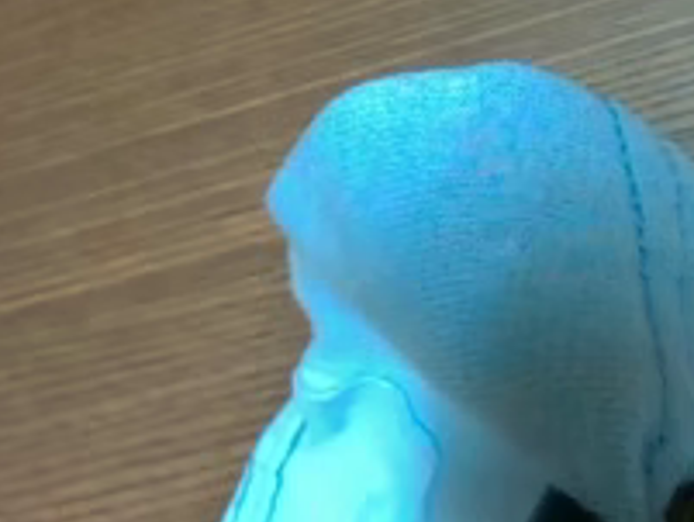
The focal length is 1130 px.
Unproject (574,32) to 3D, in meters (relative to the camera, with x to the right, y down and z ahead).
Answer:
(0.069, -0.069, 0.336)

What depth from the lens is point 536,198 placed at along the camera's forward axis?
98mm

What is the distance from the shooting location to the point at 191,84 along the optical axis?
14.81 inches

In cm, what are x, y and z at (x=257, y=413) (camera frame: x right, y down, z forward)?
(-2.4, 4.5, 36.2)

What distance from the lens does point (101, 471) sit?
0.377 m

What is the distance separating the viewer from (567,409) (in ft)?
0.311

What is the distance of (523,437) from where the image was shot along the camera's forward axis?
97mm

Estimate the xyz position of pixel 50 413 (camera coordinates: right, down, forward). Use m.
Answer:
(-0.086, 0.045, 0.384)

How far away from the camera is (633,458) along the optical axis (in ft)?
0.304

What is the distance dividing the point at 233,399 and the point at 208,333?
0.84 inches

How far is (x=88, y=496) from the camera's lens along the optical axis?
14.90 inches

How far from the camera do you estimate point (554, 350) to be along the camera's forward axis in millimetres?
96

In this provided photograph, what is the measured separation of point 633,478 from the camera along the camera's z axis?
9.2 cm
